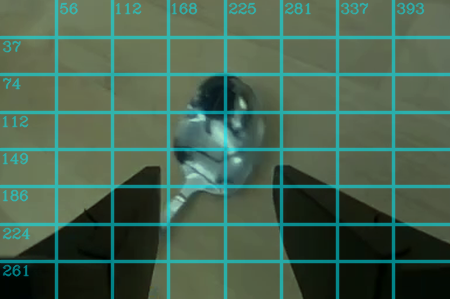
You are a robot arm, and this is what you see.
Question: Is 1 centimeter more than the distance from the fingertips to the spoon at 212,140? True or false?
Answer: false

